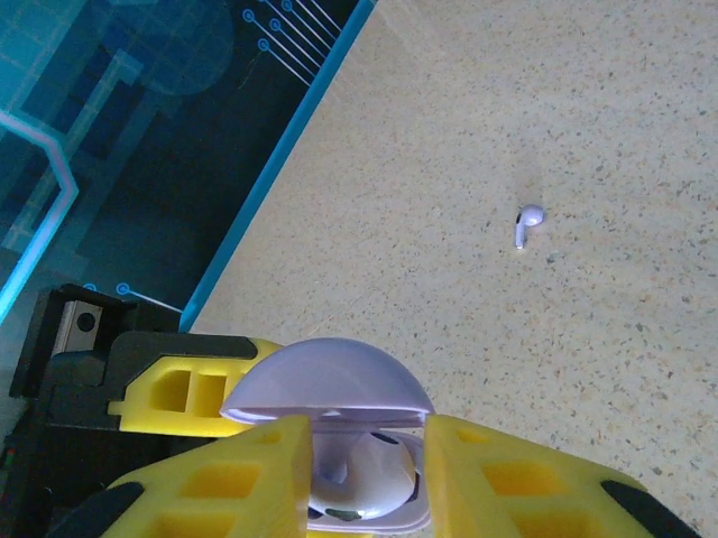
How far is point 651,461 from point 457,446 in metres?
0.20

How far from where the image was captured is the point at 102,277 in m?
0.63

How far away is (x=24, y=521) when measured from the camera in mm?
106

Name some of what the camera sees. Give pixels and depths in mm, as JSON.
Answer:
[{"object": "table", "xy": [628, 370], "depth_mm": 238}]

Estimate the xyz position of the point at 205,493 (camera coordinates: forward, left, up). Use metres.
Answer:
(0.071, 0.025, -0.036)

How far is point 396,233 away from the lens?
41.7cm

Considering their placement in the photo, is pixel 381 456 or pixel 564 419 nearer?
pixel 381 456

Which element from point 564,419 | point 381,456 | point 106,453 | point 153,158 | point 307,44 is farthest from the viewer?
point 307,44

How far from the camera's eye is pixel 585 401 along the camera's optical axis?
247mm

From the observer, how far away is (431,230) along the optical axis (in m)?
0.39

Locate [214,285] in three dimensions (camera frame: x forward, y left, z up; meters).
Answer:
(0.673, 0.224, -0.018)

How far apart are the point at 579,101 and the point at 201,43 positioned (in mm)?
534

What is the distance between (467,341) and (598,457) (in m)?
0.11

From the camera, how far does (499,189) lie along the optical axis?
354mm

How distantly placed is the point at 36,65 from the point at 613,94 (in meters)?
0.63

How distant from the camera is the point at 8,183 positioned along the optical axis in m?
0.55

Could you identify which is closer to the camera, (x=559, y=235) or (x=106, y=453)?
(x=106, y=453)

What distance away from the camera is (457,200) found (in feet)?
1.25
